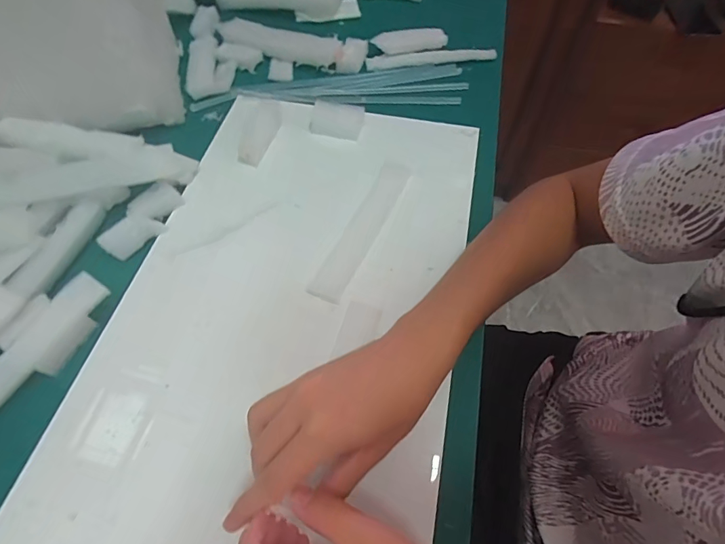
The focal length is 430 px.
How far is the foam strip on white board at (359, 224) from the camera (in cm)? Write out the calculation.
Edge pixels: (399, 164), (320, 298)
True span ≈ 15.4 cm
Apparent span = √((399 - 320)² + (298 - 164)²) = 156 px
Distance = focal length × true span / apparent span = 430 × 15.4 / 156 = 42.4 cm
